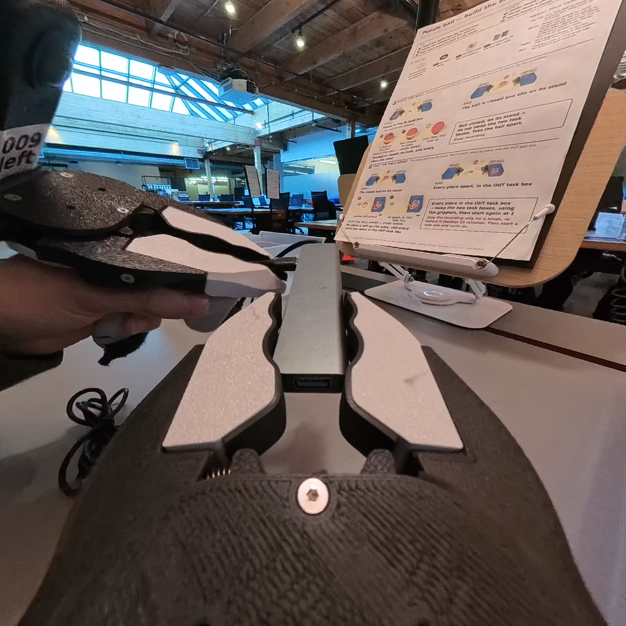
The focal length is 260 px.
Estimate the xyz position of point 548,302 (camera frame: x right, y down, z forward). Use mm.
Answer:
(1526, -71, 1702)

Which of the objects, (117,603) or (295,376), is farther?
(295,376)

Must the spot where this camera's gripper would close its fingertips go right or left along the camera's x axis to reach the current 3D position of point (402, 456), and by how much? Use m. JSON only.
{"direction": "right", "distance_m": 0.021}

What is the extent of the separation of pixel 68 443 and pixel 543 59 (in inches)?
26.04

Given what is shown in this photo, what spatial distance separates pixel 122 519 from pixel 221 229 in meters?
0.169

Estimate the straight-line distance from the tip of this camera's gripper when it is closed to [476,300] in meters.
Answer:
0.445

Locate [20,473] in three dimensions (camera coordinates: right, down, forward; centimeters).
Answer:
(-20.2, 11.1, 18.1)

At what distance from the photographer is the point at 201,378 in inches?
3.14

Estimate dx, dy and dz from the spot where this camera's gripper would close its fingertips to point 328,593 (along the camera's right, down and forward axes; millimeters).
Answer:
(2, 50, -105)

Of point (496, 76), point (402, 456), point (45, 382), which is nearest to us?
point (402, 456)

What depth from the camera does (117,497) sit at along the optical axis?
0.053m

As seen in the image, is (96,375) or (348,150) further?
(348,150)

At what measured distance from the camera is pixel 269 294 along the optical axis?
123 millimetres

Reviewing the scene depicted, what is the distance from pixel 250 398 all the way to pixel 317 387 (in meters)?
0.026

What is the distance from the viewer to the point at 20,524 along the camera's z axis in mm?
153

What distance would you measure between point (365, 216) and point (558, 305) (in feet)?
6.297

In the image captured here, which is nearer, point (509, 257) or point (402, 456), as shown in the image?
point (402, 456)

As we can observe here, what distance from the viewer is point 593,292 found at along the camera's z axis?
226.1 cm

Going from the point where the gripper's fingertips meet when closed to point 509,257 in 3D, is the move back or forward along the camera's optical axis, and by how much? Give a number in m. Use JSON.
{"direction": "forward", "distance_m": 0.164}

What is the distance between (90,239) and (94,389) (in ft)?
0.503

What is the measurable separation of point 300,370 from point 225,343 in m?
0.028

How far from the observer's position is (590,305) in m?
2.038

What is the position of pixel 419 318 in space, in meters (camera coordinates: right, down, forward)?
(0.173, 0.009, 0.426)

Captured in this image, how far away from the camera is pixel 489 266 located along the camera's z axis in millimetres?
316

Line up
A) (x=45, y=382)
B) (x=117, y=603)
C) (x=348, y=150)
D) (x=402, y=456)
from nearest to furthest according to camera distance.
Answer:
(x=117, y=603) < (x=402, y=456) < (x=45, y=382) < (x=348, y=150)

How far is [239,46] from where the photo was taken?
4360 mm

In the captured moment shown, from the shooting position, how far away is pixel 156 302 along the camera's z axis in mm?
154
